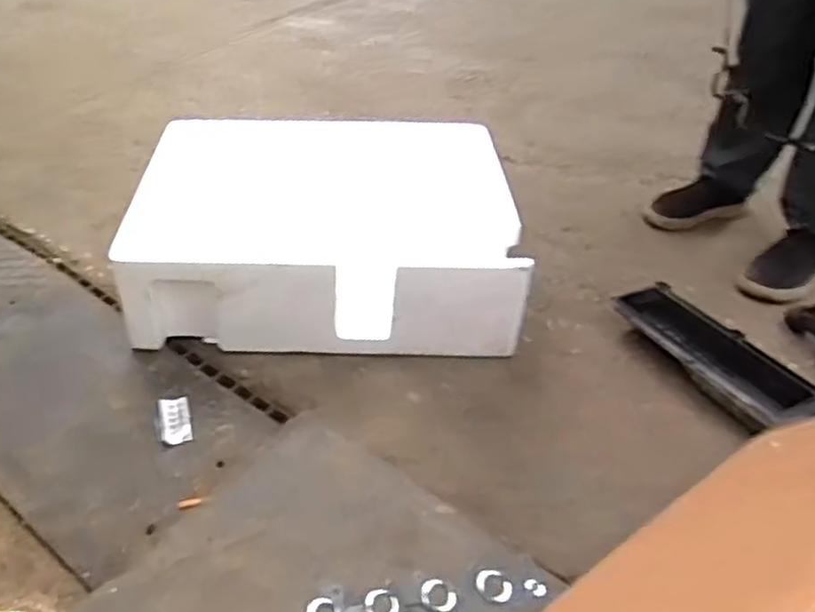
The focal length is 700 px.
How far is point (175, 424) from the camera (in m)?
1.17
